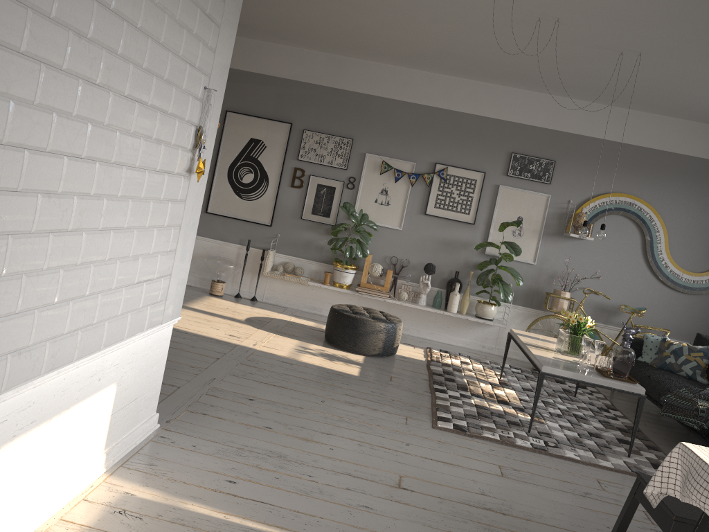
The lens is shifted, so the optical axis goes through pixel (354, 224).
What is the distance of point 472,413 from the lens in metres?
4.49

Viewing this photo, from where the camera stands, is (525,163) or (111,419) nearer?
(111,419)

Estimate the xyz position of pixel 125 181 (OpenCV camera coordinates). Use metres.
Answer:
(-0.85, -0.16, 2.27)

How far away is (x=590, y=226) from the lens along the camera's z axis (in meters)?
6.64

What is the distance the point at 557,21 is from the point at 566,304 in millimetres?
3269

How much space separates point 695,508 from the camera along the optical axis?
2.40m

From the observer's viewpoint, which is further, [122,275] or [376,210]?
[376,210]

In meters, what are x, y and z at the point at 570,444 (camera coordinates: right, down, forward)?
(1.50, 1.53, 4.26)

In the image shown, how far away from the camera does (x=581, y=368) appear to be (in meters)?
4.47

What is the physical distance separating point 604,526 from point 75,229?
2.88 m

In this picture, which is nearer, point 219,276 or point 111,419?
point 111,419

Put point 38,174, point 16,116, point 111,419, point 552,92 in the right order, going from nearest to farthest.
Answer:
point 16,116 < point 38,174 < point 111,419 < point 552,92

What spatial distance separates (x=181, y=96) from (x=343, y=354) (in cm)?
345

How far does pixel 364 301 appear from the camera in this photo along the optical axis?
23.4ft

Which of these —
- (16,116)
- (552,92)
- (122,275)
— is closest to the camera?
(16,116)

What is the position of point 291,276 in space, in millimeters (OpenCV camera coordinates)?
(-706, 585, 6904)

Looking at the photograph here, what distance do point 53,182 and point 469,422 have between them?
10.8 ft

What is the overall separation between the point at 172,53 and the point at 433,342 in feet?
16.9

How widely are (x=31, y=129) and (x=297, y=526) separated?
6.05ft

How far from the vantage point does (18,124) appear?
1.62 m

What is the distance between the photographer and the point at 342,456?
3.32 metres

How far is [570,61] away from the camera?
18.2 ft

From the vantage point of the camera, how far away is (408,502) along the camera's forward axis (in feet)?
9.66
